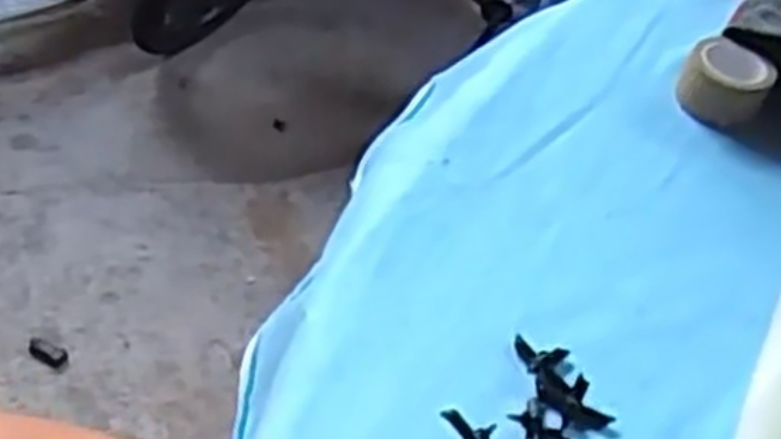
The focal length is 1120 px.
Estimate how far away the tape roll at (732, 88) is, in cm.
51.7
